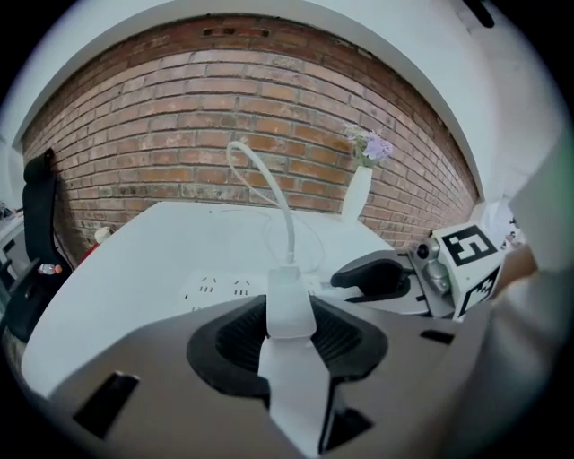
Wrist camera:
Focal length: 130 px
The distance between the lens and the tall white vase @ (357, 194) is 17.0 in.
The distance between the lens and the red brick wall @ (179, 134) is 12.5 in.
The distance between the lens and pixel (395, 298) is 4.4 in.
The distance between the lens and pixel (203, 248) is 9.5 in.
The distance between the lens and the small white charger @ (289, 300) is 4.0 in.
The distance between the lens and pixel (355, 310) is 2.9 in.
